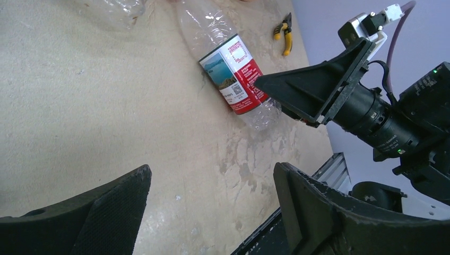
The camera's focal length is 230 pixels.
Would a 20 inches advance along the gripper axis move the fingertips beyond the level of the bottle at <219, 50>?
yes
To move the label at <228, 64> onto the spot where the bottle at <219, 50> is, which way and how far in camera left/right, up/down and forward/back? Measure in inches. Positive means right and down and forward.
(-0.5, -0.6, -0.2)
